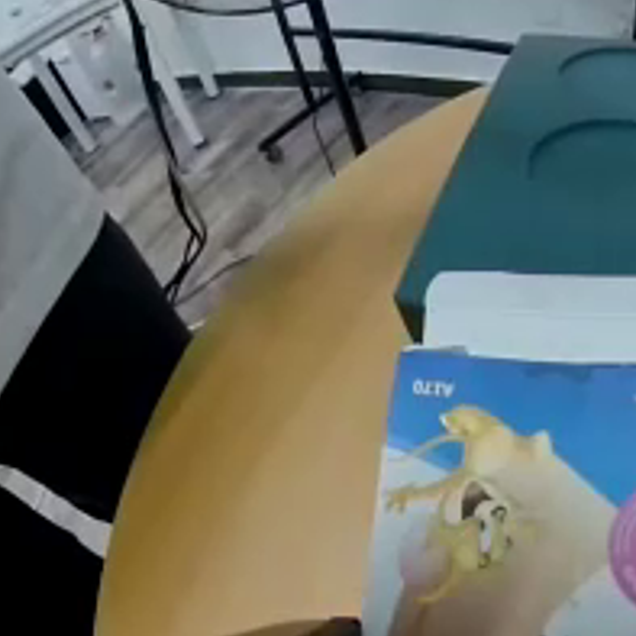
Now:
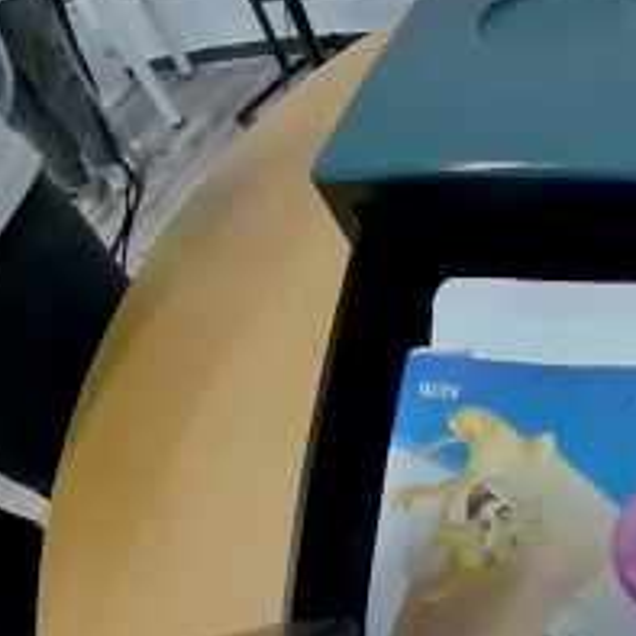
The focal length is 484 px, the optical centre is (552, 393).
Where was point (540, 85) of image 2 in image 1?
[577, 224]
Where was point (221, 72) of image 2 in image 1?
[246, 97]
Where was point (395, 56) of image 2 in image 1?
[457, 179]
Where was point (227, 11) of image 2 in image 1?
[260, 43]
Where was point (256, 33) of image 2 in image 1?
[285, 65]
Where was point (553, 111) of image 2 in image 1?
[587, 251]
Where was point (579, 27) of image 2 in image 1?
[609, 165]
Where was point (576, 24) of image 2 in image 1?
[607, 162]
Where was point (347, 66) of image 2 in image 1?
[395, 147]
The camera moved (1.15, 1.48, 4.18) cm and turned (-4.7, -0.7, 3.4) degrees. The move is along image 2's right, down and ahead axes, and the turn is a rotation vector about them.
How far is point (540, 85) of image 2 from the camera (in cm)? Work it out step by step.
In image 1: (577, 224)
Lens distortion: too large to triangulate
Depth ~ 14.0 cm
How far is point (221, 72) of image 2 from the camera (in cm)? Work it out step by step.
In image 1: (246, 97)
Lens distortion: too large to triangulate
Depth ~ 176.3 cm
